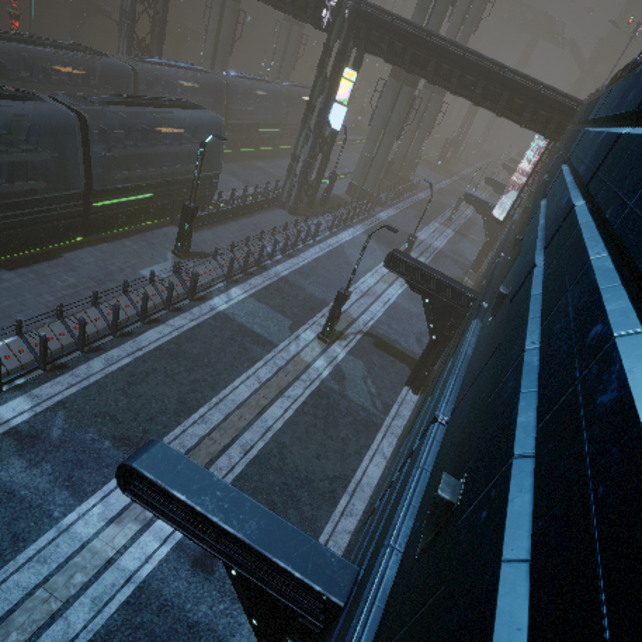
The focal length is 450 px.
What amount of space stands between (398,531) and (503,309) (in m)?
4.88

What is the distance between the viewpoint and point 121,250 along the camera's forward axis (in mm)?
19751

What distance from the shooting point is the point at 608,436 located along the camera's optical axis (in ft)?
5.24

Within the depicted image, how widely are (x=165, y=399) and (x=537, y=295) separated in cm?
1179

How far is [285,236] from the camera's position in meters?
25.1

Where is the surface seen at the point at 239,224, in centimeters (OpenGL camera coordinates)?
(-439, 538, -2579)

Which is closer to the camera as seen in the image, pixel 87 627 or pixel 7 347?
pixel 87 627

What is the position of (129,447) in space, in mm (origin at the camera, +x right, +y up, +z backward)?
(-4931, -3329, -12303)

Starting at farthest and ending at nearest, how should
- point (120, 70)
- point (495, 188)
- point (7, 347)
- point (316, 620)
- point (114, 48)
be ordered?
1. point (114, 48)
2. point (495, 188)
3. point (120, 70)
4. point (7, 347)
5. point (316, 620)

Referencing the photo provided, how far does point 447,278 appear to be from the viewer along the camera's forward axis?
15983 mm

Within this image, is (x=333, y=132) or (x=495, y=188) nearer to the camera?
(x=333, y=132)

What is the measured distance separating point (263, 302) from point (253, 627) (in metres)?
14.2

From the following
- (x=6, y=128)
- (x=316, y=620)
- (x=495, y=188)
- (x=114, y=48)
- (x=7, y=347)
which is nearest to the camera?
(x=316, y=620)

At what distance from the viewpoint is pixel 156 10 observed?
30.5 m

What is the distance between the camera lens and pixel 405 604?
388cm

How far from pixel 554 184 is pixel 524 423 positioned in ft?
31.3

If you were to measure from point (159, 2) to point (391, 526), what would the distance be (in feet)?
119

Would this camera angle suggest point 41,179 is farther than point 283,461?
Yes

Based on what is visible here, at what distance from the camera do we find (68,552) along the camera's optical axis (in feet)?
32.4

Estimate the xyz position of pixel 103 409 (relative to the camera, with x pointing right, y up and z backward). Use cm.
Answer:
(-591, -246, -1303)

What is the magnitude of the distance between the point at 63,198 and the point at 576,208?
17.8m

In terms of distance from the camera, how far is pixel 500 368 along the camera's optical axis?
435cm

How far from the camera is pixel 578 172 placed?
7184 mm
